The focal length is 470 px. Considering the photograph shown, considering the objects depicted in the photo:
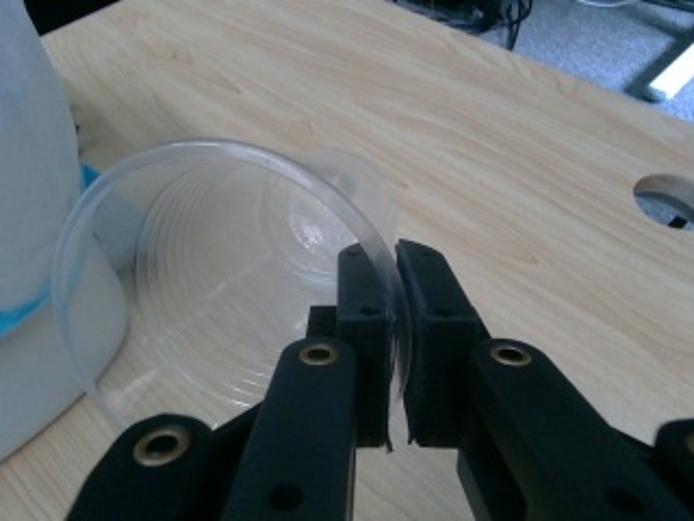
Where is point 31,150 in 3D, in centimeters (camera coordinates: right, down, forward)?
(-10.2, -3.6, 15.0)

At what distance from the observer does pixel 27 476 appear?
0.226m

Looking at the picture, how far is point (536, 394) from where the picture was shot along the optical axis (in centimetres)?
6.4

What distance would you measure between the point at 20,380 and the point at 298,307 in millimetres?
139

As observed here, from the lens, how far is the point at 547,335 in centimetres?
25.9

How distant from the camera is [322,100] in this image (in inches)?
15.29

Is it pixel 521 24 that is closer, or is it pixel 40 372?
pixel 40 372

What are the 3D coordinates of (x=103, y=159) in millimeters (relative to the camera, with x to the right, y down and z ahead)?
(-189, -78, 360)

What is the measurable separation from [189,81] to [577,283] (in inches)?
13.88

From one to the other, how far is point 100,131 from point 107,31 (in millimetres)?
165

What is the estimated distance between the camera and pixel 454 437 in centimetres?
8.3

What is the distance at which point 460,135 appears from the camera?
0.356m

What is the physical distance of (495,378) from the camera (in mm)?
67

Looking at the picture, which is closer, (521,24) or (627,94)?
(627,94)

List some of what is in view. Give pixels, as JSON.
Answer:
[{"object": "clear plastic cup", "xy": [207, 294]}]

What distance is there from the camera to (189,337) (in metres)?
0.172

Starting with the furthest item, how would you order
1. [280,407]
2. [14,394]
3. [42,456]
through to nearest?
[42,456], [14,394], [280,407]

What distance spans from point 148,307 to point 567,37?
5.460ft
